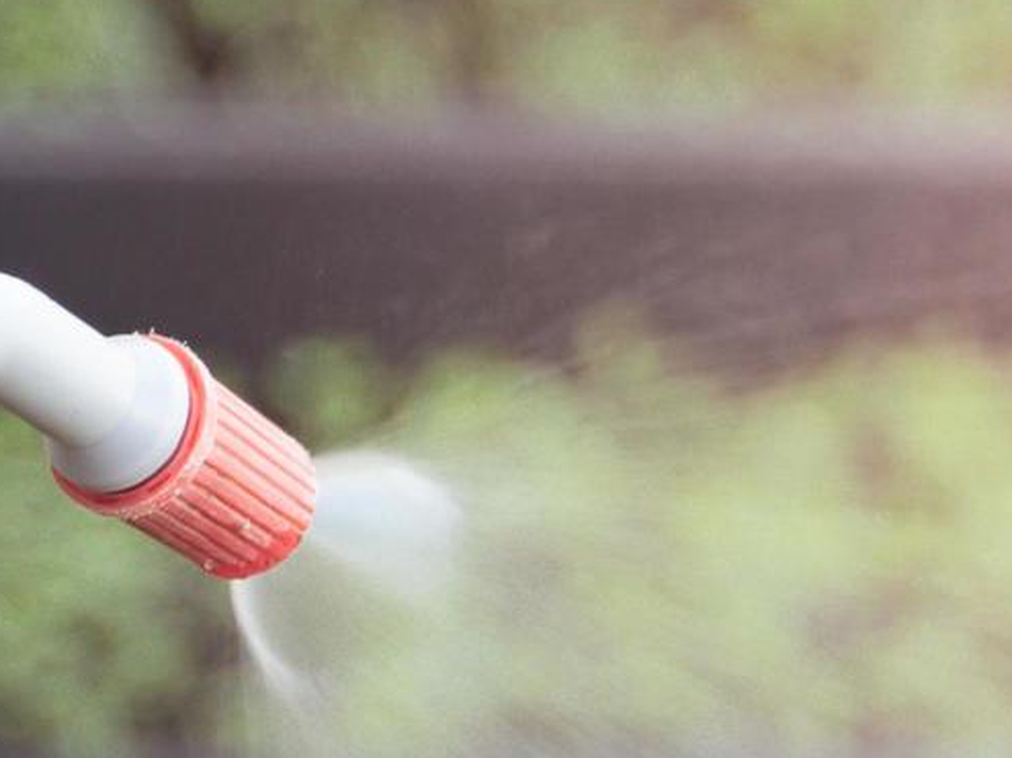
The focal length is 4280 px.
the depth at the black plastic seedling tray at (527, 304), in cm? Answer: Close to 110.4 centimetres.
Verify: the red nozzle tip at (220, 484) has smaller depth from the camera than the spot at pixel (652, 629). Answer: yes
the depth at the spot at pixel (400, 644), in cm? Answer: The depth is 98.1 centimetres.
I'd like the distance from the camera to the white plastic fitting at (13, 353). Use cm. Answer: Around 56.1 centimetres.
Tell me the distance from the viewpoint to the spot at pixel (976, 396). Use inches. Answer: 43.9 inches from the camera.
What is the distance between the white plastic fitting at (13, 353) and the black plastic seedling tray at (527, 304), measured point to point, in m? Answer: They're about 0.549 metres apart.
